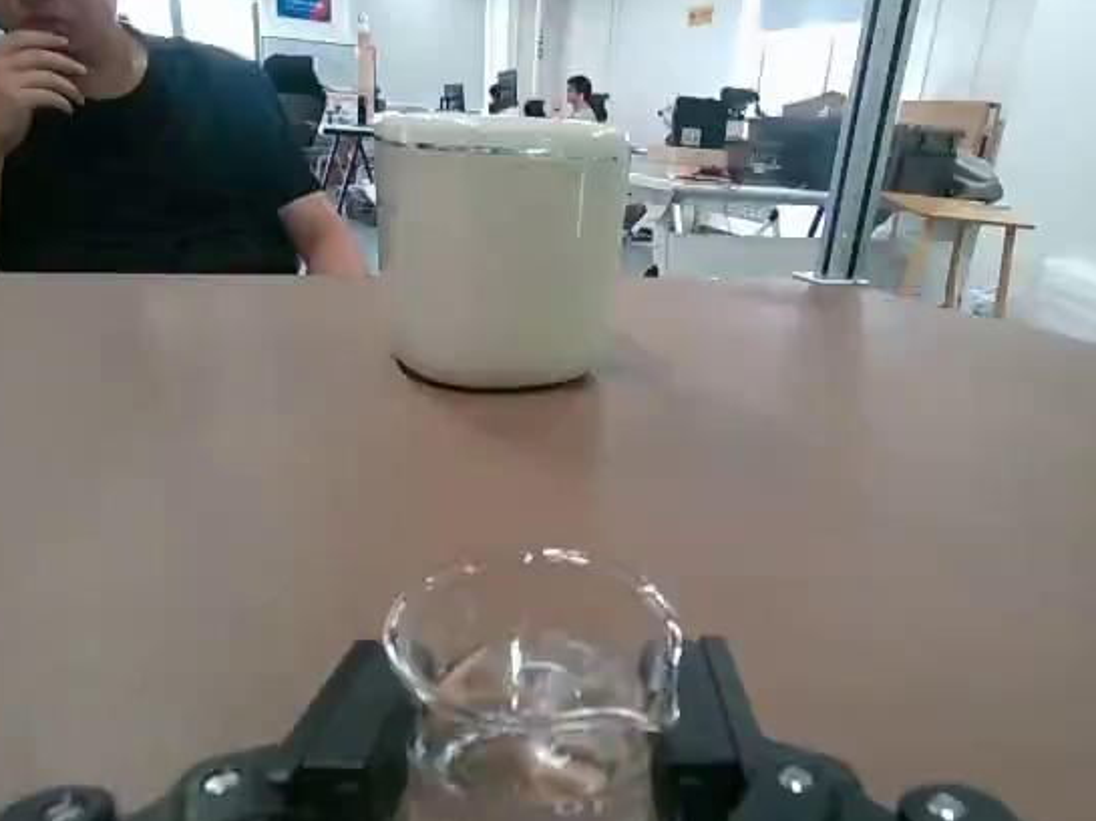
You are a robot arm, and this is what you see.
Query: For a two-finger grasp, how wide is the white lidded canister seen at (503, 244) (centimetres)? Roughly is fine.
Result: 13
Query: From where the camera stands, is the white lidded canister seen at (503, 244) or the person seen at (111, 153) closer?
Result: white lidded canister
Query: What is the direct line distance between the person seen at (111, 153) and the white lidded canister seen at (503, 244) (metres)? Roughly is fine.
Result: 0.90
